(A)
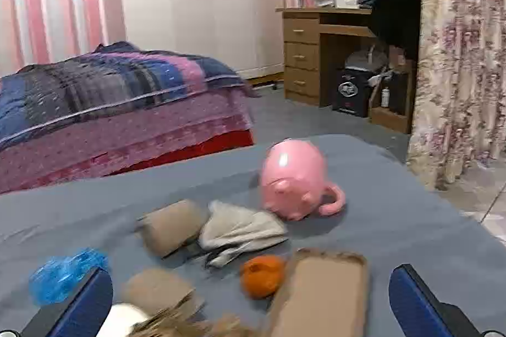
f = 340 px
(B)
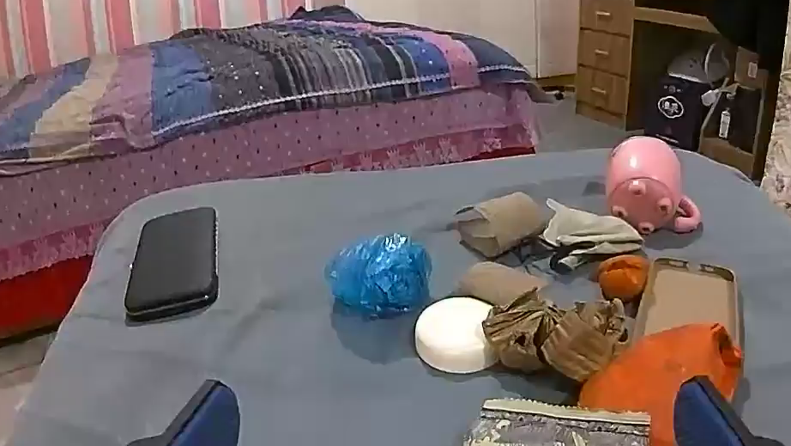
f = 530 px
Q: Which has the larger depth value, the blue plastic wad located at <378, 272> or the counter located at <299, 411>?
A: It's the blue plastic wad.
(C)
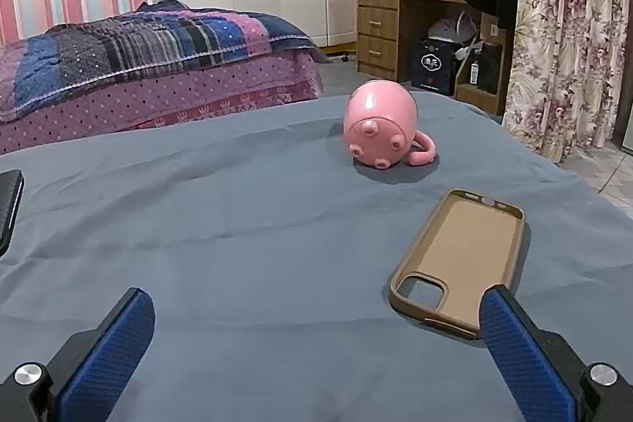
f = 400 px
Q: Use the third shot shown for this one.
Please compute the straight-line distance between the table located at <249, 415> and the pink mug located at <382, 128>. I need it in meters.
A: They're about 0.280 meters apart.
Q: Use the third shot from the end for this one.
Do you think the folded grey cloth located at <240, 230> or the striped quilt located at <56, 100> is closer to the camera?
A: the folded grey cloth
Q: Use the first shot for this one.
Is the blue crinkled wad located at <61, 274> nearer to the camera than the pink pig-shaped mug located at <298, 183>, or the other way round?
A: I'd say the blue crinkled wad.
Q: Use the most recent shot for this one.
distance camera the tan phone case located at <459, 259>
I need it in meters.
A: Its depth is about 0.277 meters.
